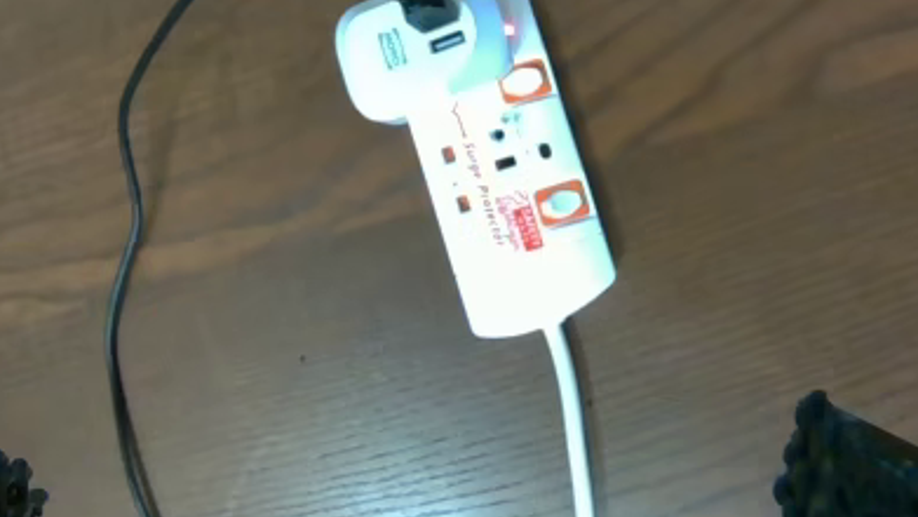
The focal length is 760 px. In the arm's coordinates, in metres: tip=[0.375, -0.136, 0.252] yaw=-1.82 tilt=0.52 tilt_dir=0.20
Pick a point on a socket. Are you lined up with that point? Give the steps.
Socket: pixel (477, 123)
Where the gripper would land: (513, 314)
Gap right in the picture: about -0.015 m
Gap up in the picture: about 0.082 m
Picture right, in the arm's axes = (cos(yaw), sin(yaw)) = (cos(-1.82), sin(-1.82)) = (-0.247, -0.969)
Picture up, in the arm's axes = (-sin(yaw), cos(yaw)) = (0.969, -0.247)
Move = gap right * picture right + gap up * picture up = -0.015 * (-0.247, -0.969) + 0.082 * (0.969, -0.247) = (0.083, -0.006) m
New position = tip + move = (0.375, -0.136) + (0.083, -0.006) = (0.458, -0.142) m
Distance to move = sqrt(0.083^2 + (-0.006)^2) = 0.083 m
Lined up (within 0.02 m)? 0.083 >= 0.02, so no
